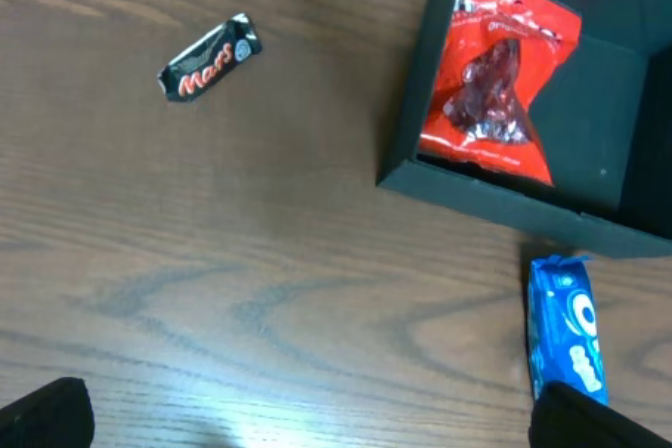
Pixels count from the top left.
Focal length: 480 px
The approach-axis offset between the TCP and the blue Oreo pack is 205 mm.
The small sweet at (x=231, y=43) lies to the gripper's left.
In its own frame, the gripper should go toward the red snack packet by 148 mm to the right and 49 mm up.
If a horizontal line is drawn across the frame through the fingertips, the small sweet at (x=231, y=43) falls above it.
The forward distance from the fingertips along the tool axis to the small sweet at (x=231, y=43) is 307 mm.
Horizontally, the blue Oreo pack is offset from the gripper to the right.
